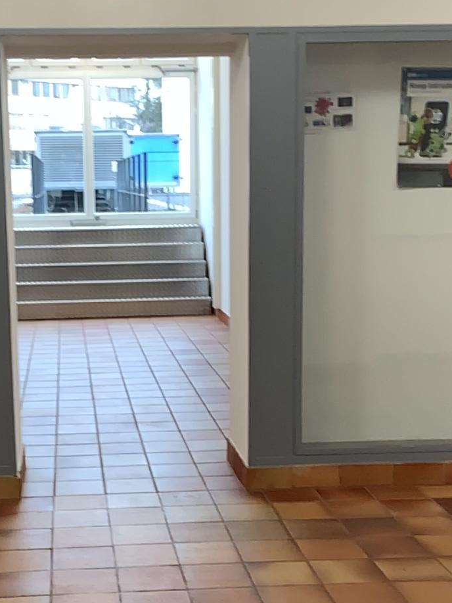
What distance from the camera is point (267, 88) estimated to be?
5021mm

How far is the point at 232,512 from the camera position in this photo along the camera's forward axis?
4710mm

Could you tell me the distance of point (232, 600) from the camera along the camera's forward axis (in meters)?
3.74

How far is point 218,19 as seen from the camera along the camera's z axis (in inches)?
192

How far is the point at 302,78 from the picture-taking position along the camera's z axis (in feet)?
16.4

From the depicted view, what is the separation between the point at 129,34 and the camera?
16.1 feet
